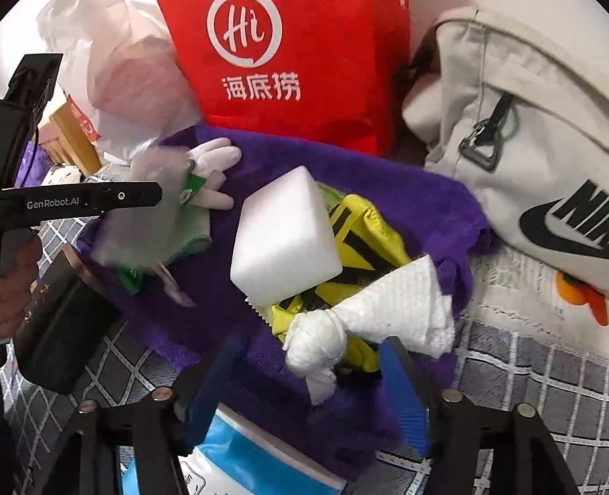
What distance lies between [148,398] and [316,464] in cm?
7.0

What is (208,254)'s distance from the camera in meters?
0.223

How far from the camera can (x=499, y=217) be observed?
17.5 centimetres

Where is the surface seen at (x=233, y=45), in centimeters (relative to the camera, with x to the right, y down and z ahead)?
(-6.6, -19.1, 19.9)

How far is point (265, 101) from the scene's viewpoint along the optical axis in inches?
9.53

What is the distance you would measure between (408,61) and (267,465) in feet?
1.071

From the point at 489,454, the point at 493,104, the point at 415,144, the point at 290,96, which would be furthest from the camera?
the point at 415,144

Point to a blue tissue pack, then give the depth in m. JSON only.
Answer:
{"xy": [230, 479], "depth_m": 0.079}

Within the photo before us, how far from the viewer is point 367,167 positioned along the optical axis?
222 millimetres

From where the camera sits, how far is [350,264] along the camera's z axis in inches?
6.26

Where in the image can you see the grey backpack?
[546, 145]

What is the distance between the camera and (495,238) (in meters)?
0.194

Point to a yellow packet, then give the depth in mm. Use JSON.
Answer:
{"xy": [364, 238], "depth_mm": 165}

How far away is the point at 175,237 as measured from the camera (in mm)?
224

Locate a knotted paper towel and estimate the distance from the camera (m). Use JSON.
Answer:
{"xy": [373, 318], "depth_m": 0.118}

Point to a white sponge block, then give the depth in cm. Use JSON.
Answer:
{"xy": [284, 238], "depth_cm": 12.4}

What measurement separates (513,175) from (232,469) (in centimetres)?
24.0

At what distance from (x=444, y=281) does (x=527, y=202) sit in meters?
0.097

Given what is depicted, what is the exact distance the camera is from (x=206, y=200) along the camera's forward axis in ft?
0.786

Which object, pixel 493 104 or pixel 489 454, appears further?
pixel 493 104

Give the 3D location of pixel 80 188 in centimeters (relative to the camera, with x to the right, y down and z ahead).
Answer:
(-12.6, -3.6, 11.4)

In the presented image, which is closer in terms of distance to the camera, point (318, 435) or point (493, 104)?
point (318, 435)
